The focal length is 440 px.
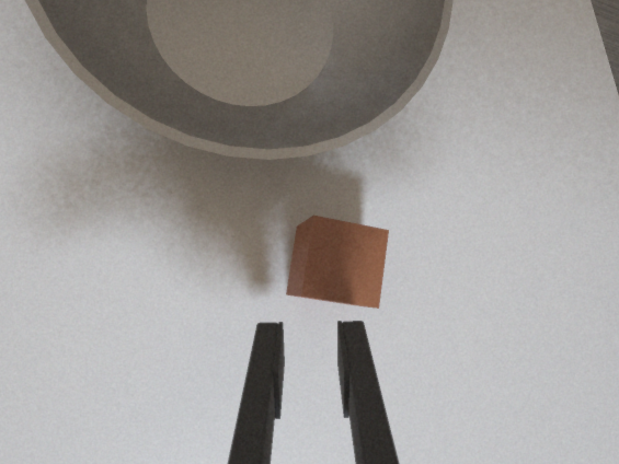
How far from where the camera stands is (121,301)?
14.9 cm

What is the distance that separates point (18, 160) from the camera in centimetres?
14.7

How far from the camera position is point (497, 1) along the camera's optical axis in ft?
0.66

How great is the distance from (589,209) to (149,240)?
18.8 centimetres

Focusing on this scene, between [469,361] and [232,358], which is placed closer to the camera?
[232,358]

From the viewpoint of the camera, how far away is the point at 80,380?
143 millimetres

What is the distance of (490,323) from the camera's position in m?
0.18

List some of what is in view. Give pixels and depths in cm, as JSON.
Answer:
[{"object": "bowl", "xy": [249, 54], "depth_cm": 16.6}, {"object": "cube", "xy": [337, 262], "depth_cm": 14.1}]

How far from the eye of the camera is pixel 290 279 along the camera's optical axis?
158 millimetres

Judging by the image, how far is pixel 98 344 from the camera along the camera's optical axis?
0.477ft

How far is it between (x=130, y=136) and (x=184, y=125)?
1.27 inches

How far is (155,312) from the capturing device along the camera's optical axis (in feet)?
0.49

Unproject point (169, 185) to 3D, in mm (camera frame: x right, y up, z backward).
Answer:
(-50, 17, -157)

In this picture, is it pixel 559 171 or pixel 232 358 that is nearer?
pixel 232 358

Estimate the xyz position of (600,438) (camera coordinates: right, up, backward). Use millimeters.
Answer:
(124, -88, -186)

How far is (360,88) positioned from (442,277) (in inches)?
3.17

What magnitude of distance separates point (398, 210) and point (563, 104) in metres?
0.10

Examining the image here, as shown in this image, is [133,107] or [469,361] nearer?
[133,107]
